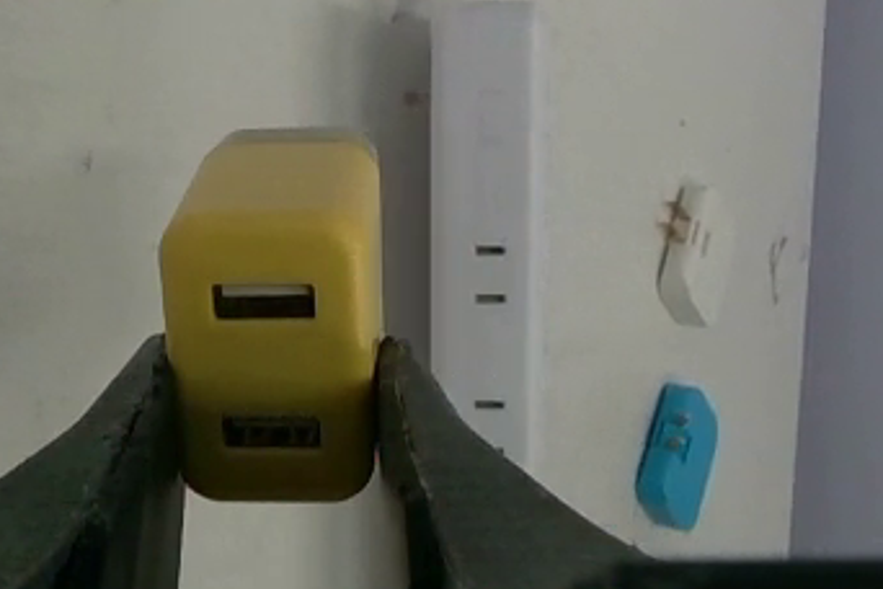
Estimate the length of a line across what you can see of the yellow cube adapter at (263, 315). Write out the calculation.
Real size ≈ 2.6 cm
Edges: (166, 315), (380, 315)
Size in the image = 380 − 166 = 214 px
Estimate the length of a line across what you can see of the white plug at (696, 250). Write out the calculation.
Real size ≈ 7.1 cm
Edges: (689, 324), (704, 186)
Size in the image = √((704 − 689)² + (324 − 186)²) = 139 px
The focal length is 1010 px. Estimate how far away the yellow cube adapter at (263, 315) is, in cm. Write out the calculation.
Depth = focal length × real size ÷ size in the image = 1010 × 2.6 ÷ 214 = 12.3 cm
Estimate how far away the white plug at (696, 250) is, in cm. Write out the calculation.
Depth = focal length × real size ÷ size in the image = 1010 × 7.1 ÷ 139 = 51.6 cm
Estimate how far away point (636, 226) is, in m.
0.474
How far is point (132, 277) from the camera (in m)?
0.237
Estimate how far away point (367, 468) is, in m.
0.130
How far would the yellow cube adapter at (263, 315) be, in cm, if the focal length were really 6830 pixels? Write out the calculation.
Depth = focal length × real size ÷ size in the image = 6830 × 2.6 ÷ 214 = 83.0 cm
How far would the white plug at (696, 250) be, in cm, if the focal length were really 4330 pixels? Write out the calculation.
Depth = focal length × real size ÷ size in the image = 4330 × 7.1 ÷ 139 = 221.2 cm
